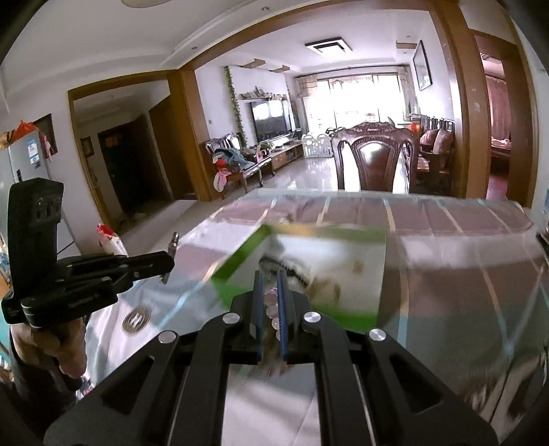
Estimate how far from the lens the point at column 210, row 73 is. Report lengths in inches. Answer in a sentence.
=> The point at column 210, row 73 has a depth from the camera of 118.4 in.
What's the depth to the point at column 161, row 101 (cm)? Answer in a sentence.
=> The point at column 161, row 101 sits 300.2 cm from the camera.
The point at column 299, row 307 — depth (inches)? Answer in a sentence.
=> The camera sees the point at column 299, row 307 at a depth of 3.6 in.
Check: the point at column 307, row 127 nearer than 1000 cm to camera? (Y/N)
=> Y
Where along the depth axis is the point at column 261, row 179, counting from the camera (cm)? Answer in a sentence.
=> The point at column 261, row 179 has a depth from the camera of 363.0 cm.
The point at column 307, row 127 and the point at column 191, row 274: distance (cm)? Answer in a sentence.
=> The vector from the point at column 307, row 127 to the point at column 191, row 274 has a length of 603.4 cm.
